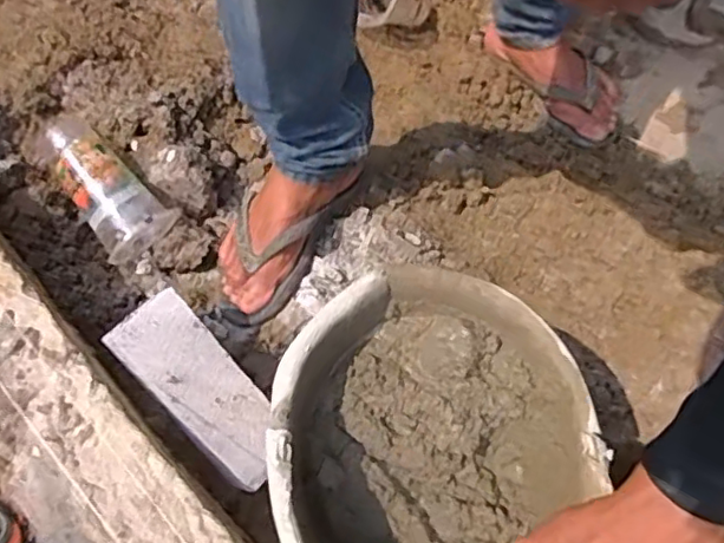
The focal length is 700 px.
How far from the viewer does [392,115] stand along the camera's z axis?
0.918m

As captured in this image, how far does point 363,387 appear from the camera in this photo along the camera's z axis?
1.964ft

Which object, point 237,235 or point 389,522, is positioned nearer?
point 389,522

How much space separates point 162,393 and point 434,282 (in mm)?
259

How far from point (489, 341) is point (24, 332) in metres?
0.403

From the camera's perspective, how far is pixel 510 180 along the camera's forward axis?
0.852 m

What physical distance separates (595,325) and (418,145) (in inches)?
11.87

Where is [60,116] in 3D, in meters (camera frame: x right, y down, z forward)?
(-0.352, -0.179, 0.802)

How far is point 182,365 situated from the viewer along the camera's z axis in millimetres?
608

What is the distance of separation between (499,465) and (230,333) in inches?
11.61

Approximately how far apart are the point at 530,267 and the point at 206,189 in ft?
1.242

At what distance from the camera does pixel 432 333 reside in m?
0.616

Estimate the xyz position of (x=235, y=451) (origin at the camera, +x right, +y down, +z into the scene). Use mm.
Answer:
(-116, 165, 621)

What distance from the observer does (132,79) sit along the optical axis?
0.846 meters

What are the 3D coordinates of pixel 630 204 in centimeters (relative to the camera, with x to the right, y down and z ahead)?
(33.5, -8.2, 91.1)

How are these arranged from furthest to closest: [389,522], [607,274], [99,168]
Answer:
[607,274]
[99,168]
[389,522]

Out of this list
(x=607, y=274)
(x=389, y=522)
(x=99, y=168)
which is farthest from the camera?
(x=607, y=274)

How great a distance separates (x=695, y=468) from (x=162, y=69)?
767 millimetres

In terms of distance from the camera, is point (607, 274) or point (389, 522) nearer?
point (389, 522)

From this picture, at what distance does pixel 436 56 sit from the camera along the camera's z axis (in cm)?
105.8

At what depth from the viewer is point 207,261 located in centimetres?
77.8

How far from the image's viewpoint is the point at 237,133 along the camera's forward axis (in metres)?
0.869
